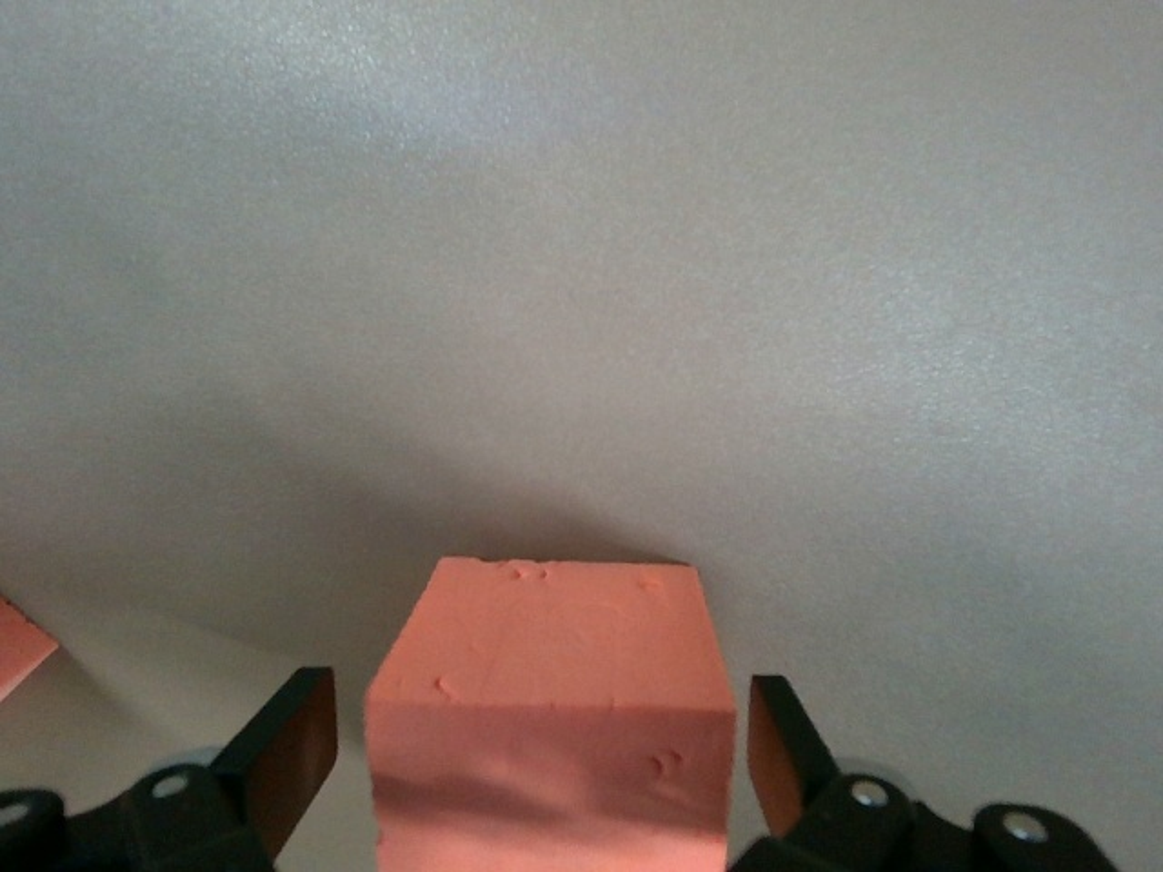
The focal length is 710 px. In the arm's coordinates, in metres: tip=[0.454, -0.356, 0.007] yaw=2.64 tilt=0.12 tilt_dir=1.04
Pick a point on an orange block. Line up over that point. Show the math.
Orange block: at (549, 718)
Spot straight below the gripper: (542, 709)
Error right in the picture ≈ 0.005 m
Error up in the picture ≈ 0.027 m
Picture right, in the arm's axes = (cos(yaw), sin(yaw)) = (cos(2.64), sin(2.64)) = (-0.877, 0.481)
Picture up, in the arm's axes = (-sin(yaw), cos(yaw)) = (-0.481, -0.877)
Move = error right × picture right + error up × picture up = 0.005 × (-0.877, 0.481) + 0.027 × (-0.481, -0.877) = (-0.017, -0.021) m
Goal = tip + move = (0.454, -0.356) + (-0.017, -0.021) = (0.437, -0.377) m
Distance to move = √((-0.017)² + (-0.021)²) = 0.027 m
Already lined up (within 0.02 m)? 0.027 ≥ 0.02, so no
